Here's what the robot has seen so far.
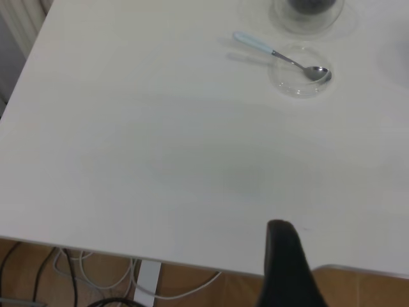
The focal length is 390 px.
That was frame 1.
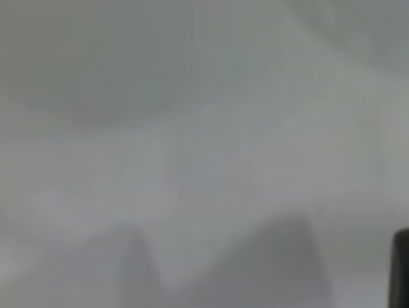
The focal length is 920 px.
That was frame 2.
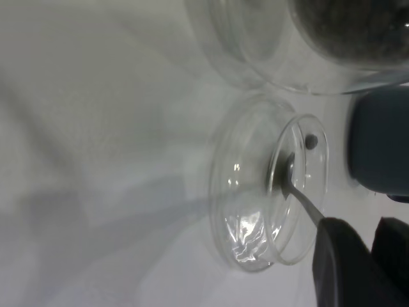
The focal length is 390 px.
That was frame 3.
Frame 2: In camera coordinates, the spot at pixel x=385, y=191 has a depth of 20.4 cm.
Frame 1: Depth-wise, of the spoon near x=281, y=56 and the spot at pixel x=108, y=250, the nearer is the spot at pixel x=108, y=250.
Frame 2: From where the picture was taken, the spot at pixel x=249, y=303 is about 18.4 cm away.
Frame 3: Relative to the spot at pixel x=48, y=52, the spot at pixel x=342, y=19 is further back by 3.1 cm.
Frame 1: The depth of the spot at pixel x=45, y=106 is 54.0 cm.
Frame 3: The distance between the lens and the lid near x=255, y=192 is 21.1 cm.
